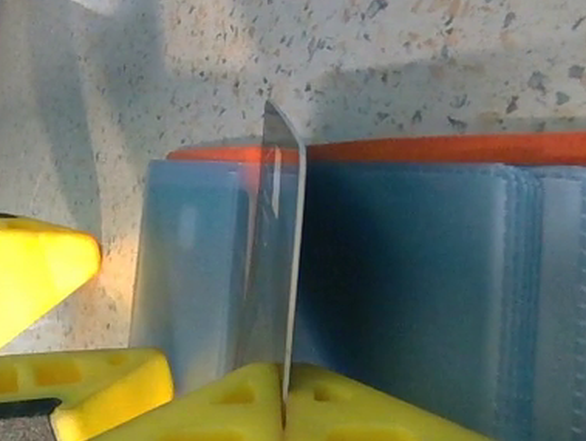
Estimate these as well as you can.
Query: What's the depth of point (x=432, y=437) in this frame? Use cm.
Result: 7.0
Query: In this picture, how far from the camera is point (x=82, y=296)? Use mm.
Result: 249
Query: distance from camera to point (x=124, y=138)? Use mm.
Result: 228
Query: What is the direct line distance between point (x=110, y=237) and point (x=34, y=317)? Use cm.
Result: 4.1
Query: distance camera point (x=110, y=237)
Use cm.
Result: 23.0
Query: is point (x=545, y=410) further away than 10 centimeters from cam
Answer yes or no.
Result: no
